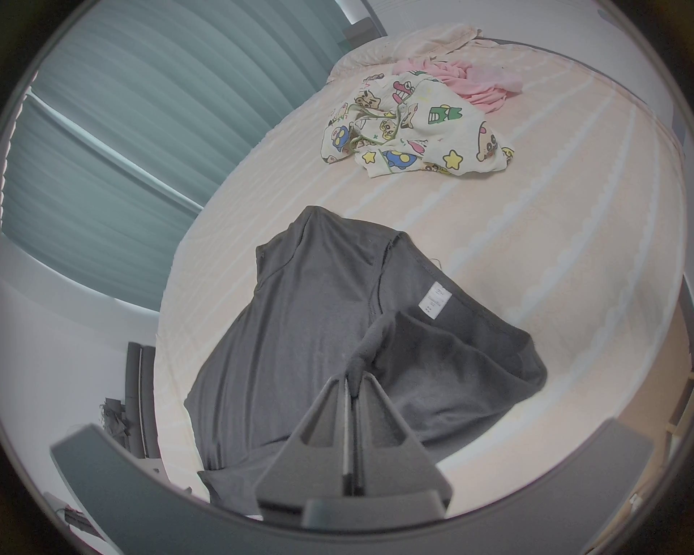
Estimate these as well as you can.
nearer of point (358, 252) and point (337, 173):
point (358, 252)
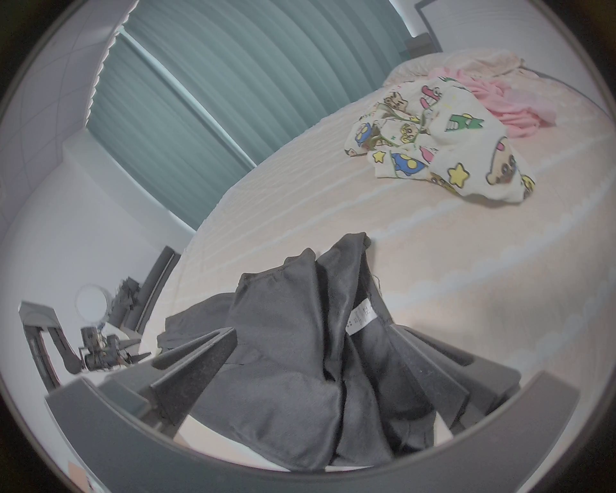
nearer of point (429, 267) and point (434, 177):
point (429, 267)
